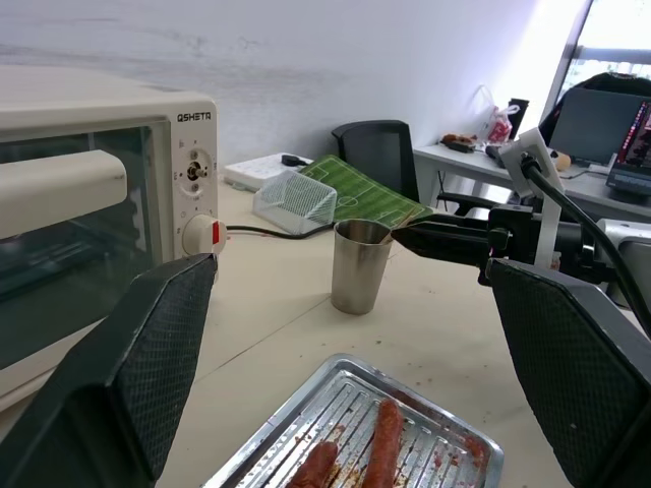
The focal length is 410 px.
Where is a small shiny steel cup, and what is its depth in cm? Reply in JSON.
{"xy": [360, 254], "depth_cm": 38.6}
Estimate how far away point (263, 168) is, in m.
0.768
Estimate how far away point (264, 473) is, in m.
0.240
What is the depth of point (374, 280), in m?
0.406
